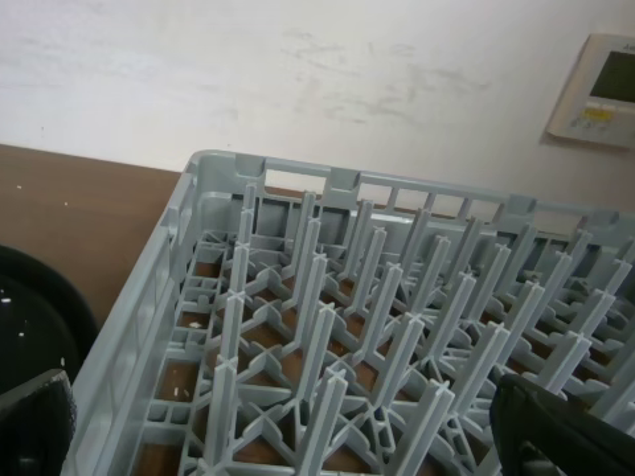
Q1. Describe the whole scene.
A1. A grey plastic rack with rows of upright pegs sits on a brown surface against a pale, scuffed wall. Part of a dark round object is visible at the left, and a light-coloured panel with a dark screen is on the wall at the upper right. Black gripper fingers show at the lower edges.

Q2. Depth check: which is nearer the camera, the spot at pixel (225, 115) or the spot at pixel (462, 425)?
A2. The spot at pixel (462, 425).

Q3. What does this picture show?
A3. It shows an empty grey plastic pegged rack on a brown surface beside a pale wall, seen from a gripper's camera.

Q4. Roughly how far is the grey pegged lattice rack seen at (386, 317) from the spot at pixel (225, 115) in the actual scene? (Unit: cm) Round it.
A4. 37 cm.

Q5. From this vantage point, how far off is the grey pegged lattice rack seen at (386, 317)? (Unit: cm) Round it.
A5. 34 cm.

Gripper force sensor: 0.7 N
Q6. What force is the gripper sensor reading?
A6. 0.7 N

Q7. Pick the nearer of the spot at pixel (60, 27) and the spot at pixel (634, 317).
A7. The spot at pixel (634, 317).

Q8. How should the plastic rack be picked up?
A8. Grip it firmly by its outer rim and keep it level while lifting.

